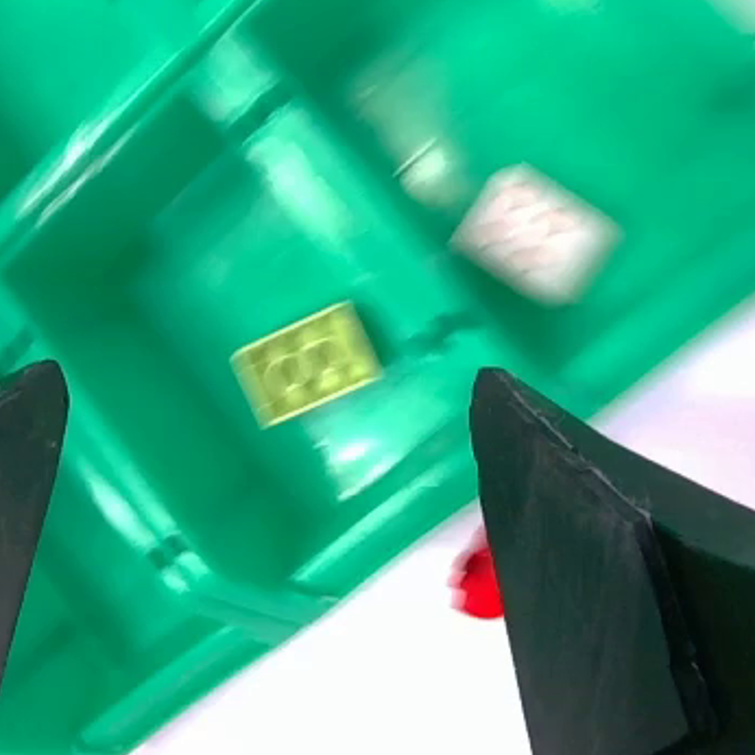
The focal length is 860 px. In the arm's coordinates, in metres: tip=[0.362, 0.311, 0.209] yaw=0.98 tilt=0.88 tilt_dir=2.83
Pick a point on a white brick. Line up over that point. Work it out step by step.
White brick: pixel (533, 230)
Spot straight below the gripper: (402, 329)
Offset right in the picture ≈ 0.034 m
Offset up in the picture ≈ 0.030 m
Picture right, in the arm's axes = (cos(yaw), sin(yaw)) = (cos(0.98), sin(0.98)) = (0.557, 0.830)
Picture up, in the arm's axes = (-sin(yaw), cos(yaw)) = (-0.830, 0.557)
Move = offset right × picture right + offset up × picture up = 0.034 × (0.557, 0.830) + 0.030 × (-0.830, 0.557) = (-0.006, 0.045) m
New position = tip + move = (0.362, 0.311) + (-0.006, 0.045) = (0.356, 0.356) m
Length of the move = √((-0.006)² + 0.045²) = 0.045 m
Lined up before moving (within 0.02 m)? 0.045 ≥ 0.02, so no
